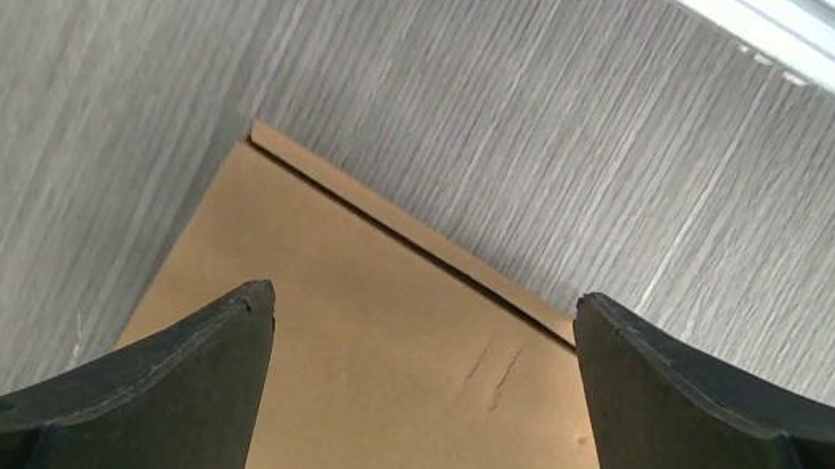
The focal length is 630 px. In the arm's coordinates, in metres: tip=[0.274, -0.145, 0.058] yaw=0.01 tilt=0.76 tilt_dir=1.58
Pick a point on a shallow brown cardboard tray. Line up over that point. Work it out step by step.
Shallow brown cardboard tray: at (422, 460)
Spot straight below the gripper: (424, 269)
Error right in the image: about 0.001 m
Error up in the image: about -0.047 m
Image right, in the arm's axes = (cos(yaw), sin(yaw)) = (cos(0.01), sin(0.01)) = (1.000, 0.010)
Image up, in the arm's axes = (-sin(yaw), cos(yaw)) = (-0.010, 1.000)
Move = error right * image right + error up * image up = 0.001 * (1.000, 0.010) + (-0.047) * (-0.010, 1.000) = (0.001, -0.047) m
New position = tip + move = (0.274, -0.145) + (0.001, -0.047) = (0.275, -0.192) m
Distance to move = sqrt(0.001^2 + (-0.047)^2) = 0.047 m
Already lined up (within 0.02 m)? 0.047 >= 0.02, so no
